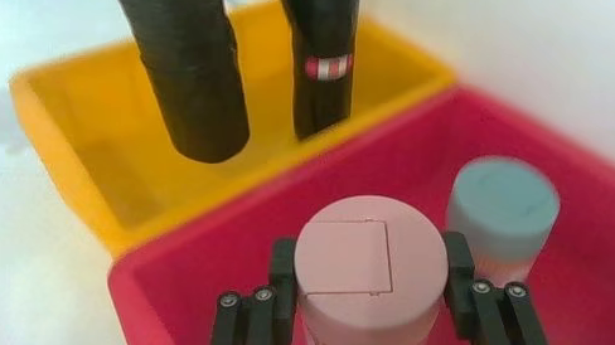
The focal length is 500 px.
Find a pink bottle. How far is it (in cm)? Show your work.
Position in the image: (371, 266)
Endpoints: (297, 281), (447, 270)
Apparent size = sqrt((447 - 297)^2 + (281 - 270)^2) = 150 px
Physical size: about 4.5 cm
Distance from the camera = focal length * physical size / apparent size = 500 * 4.5 / 150 = 15.0 cm
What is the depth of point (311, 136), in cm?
36.5
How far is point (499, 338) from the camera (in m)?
0.124
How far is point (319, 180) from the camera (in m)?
0.272
